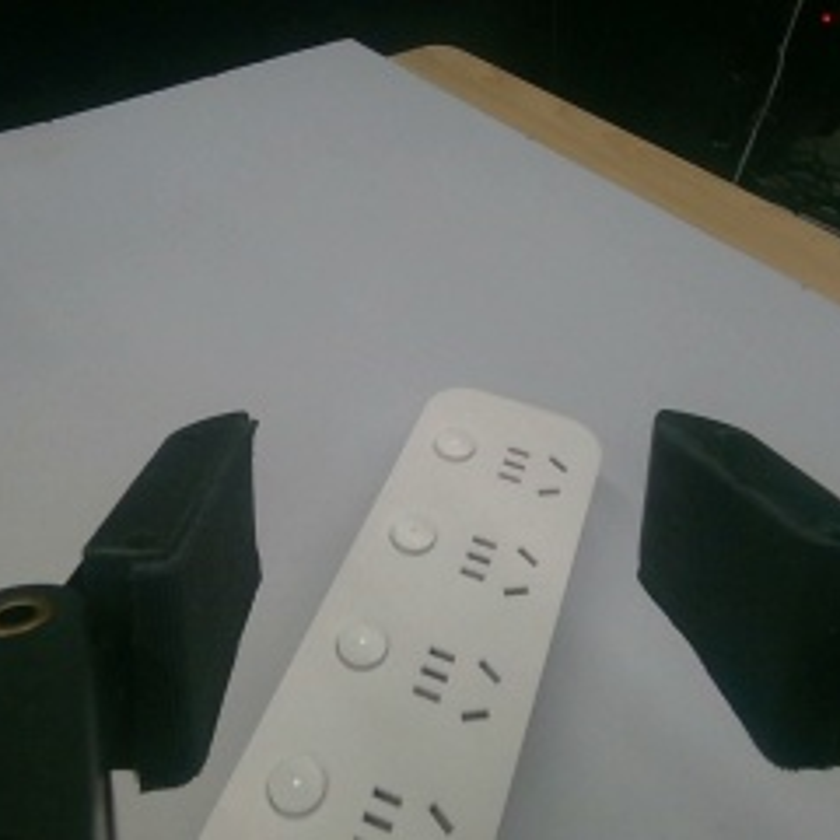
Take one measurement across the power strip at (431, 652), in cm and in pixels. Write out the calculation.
True size ≈ 6.6 cm
Edge pixels: (325, 597), (530, 704)
Apparent size = √((530 - 325)² + (704 - 597)²) = 231 px
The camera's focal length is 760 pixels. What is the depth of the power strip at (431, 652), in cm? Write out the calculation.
Depth = focal length · true size / apparent size = 760 · 6.6 / 231 = 21.7 cm
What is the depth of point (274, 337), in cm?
36.1
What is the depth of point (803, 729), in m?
0.075
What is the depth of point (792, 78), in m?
1.763
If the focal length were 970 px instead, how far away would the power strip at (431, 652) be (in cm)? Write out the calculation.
Depth = focal length · true size / apparent size = 970 · 6.6 / 231 = 27.7 cm
